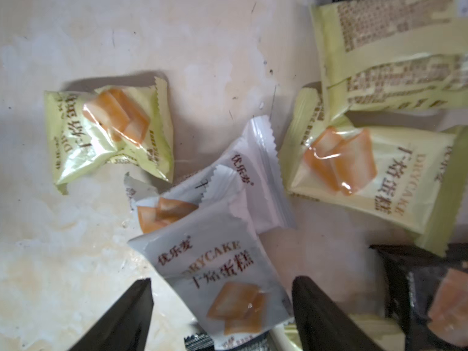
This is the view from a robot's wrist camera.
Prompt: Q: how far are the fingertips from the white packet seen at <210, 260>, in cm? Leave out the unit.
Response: 1.8

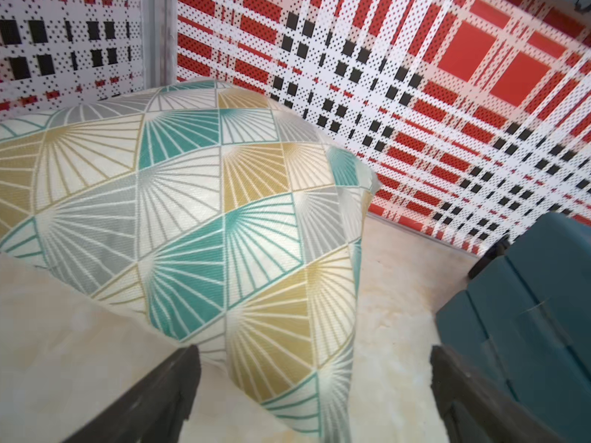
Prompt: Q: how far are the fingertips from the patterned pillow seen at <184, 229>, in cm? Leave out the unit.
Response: 15.8

